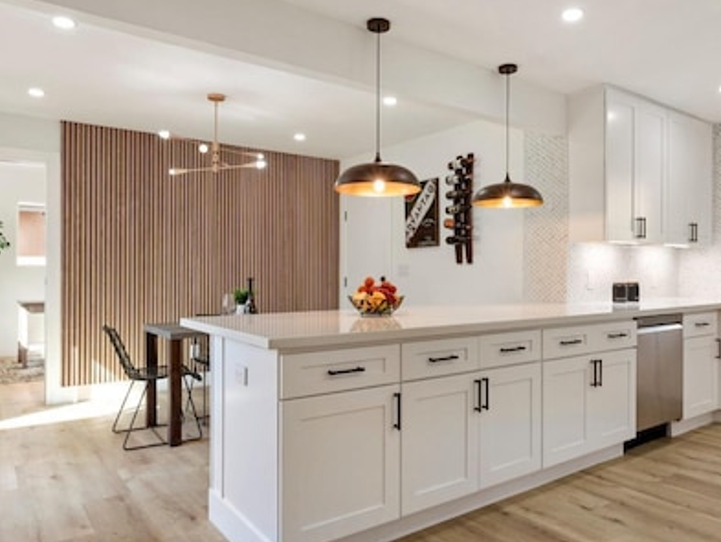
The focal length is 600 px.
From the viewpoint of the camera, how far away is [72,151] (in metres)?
5.63

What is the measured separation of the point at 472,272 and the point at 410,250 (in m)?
0.98

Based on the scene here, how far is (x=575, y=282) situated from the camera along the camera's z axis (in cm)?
446

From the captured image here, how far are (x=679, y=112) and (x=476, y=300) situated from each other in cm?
234

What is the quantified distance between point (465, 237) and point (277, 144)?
2.32 meters

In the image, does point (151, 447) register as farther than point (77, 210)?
No

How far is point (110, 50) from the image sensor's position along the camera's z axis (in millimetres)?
3672

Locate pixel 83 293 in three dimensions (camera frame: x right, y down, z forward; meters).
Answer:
(-2.52, 0.19, 5.72)

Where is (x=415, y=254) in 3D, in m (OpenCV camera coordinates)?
(0.59, -0.18, 6.20)

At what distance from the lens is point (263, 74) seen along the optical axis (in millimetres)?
4032

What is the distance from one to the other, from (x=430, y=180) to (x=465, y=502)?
3.64 metres

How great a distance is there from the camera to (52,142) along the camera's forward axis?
5.58m

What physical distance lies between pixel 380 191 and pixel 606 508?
1.98 m

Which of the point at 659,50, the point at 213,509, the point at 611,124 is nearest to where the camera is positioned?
the point at 213,509

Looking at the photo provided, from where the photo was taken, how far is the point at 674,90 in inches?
163

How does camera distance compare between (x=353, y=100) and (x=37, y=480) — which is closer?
(x=37, y=480)

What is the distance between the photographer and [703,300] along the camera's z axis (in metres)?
4.81

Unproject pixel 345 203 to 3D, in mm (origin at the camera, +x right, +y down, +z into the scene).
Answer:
(-157, -829, 7212)

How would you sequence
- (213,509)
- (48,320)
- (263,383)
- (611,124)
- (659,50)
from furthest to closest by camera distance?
(48,320) > (611,124) > (659,50) > (213,509) > (263,383)

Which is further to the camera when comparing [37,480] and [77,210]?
[77,210]

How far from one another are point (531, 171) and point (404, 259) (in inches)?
76.6

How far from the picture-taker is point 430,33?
130 inches

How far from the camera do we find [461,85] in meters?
3.75
